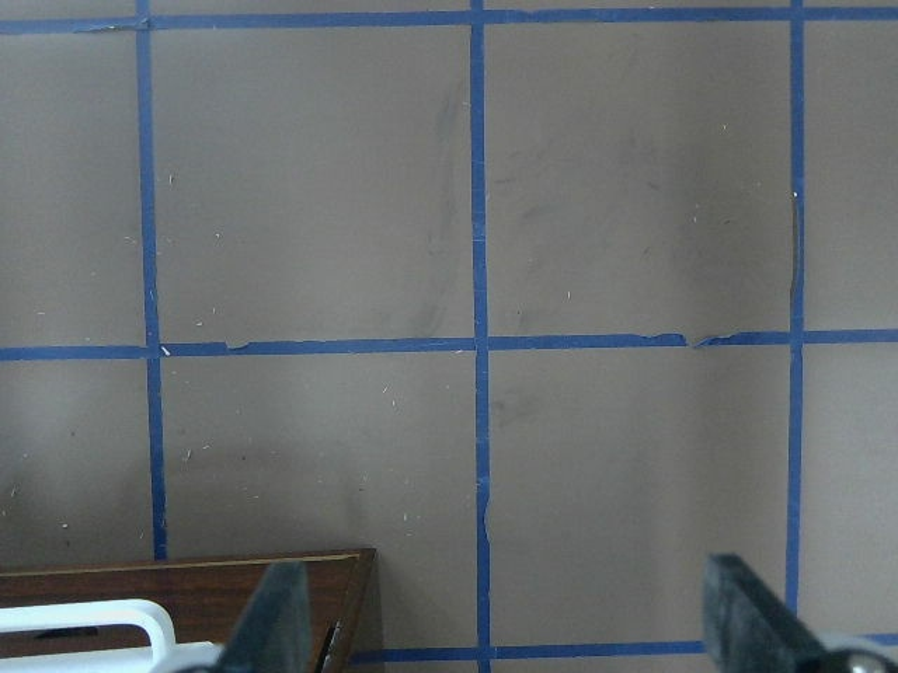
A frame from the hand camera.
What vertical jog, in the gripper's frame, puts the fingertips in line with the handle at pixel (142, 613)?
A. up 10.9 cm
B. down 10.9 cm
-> B.
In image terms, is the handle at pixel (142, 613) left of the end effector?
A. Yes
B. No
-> A.
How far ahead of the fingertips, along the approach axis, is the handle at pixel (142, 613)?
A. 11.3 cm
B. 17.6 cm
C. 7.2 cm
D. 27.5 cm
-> B.
